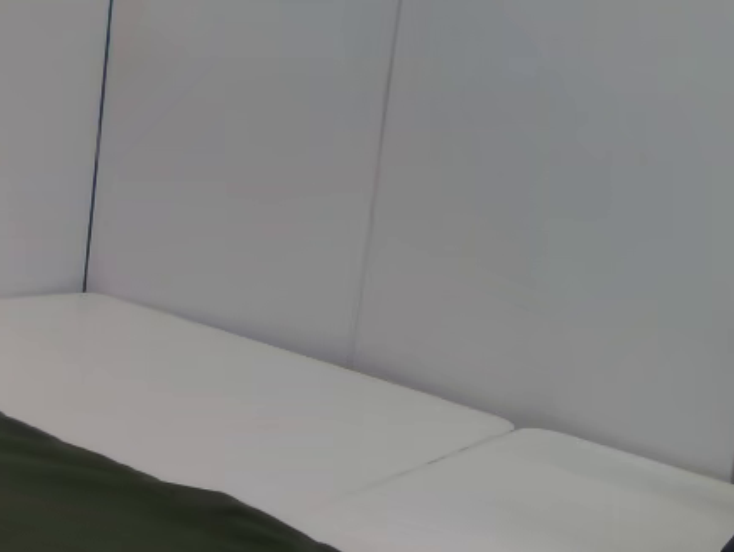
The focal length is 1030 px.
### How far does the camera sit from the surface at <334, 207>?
1029 millimeters from the camera.

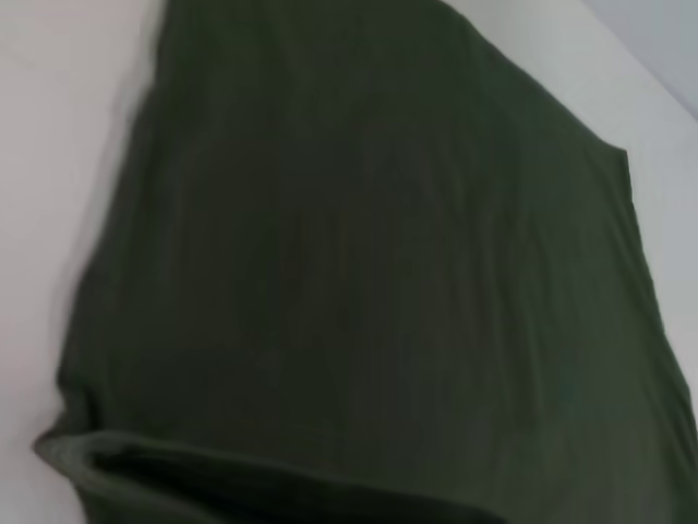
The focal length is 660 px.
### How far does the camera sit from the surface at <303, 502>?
279 millimeters from the camera.

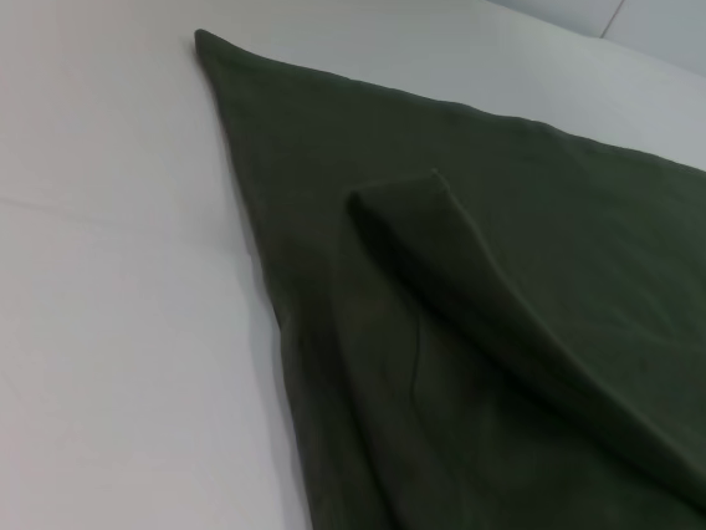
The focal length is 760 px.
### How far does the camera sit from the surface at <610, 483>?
276 millimeters from the camera.

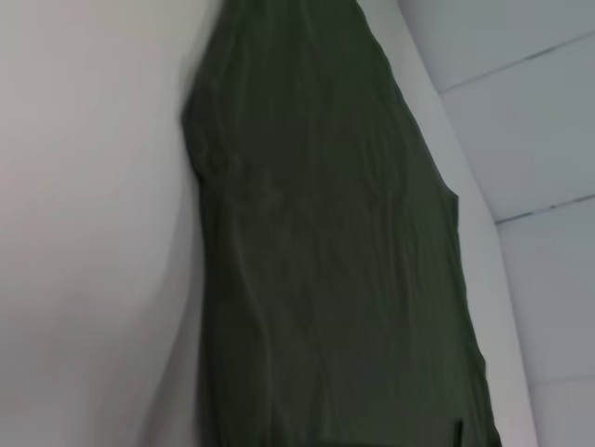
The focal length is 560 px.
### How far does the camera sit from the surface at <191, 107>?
267 millimeters from the camera.

